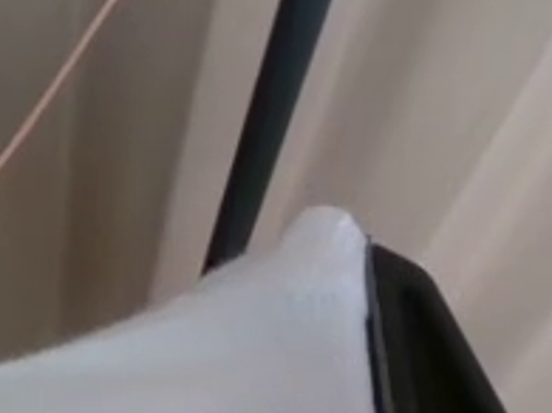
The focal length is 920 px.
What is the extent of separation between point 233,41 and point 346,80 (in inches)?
4.66

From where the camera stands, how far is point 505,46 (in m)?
0.71

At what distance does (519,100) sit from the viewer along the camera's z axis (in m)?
0.74

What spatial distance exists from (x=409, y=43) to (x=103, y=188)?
1.028ft

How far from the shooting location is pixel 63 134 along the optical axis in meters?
0.84

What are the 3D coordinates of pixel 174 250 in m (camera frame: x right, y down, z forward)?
(-0.096, 0.043, 0.872)

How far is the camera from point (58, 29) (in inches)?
29.67

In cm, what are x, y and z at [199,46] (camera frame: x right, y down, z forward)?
(-5.8, -11.8, 71.6)

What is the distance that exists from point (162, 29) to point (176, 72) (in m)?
0.04

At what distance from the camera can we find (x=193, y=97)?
74.9cm

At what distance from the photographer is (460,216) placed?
840 millimetres

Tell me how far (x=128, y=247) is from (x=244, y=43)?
0.895ft

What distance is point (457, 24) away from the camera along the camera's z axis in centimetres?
71.4

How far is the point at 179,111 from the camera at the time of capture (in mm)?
762

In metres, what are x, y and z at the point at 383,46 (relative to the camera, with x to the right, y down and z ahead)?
(0.084, -0.124, 0.749)

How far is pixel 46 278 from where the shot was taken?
38.97 inches
